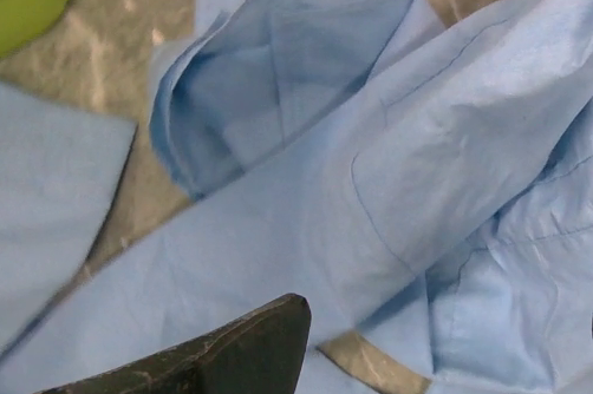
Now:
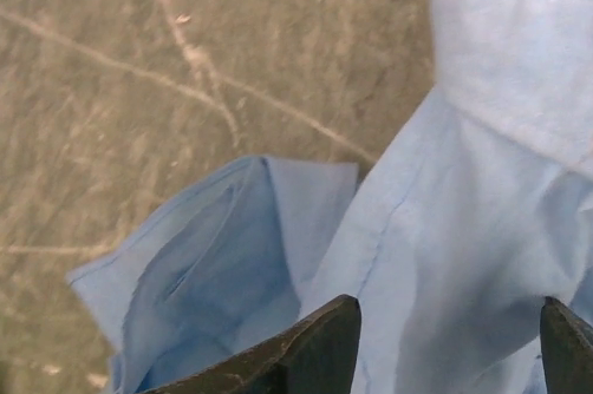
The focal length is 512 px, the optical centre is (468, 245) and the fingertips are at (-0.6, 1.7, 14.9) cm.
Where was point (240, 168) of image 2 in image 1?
out of view
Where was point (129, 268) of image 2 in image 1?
out of view
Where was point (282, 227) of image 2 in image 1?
[390, 42]
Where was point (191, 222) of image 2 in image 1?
out of view
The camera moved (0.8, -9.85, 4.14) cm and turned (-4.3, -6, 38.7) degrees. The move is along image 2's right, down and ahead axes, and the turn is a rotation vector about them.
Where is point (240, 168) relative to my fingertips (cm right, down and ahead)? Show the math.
Same point in image 1: out of view, so can't triangulate
Depth by eye ~ 29.3 cm
Right of the camera ~ -13.2 cm
Down from the camera ~ -4.5 cm
Offset = (right, down, depth) - fingertips = (-13.2, -4.5, 29.3) - (-0.6, 1.7, 14.9) = (-12.6, -6.2, 14.4) cm
Is that point where the fingertips would close? no
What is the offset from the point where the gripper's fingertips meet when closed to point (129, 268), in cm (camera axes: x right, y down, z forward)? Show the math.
Same point in image 1: out of view, so can't triangulate
Depth by eye ~ 31.8 cm
Right of the camera ~ -21.4 cm
Down from the camera ~ 1.5 cm
Offset = (right, down, depth) - fingertips = (-21.4, 1.5, 31.8) - (-0.6, 1.7, 14.9) = (-20.8, -0.2, 16.9) cm
Is that point where the fingertips would close? no
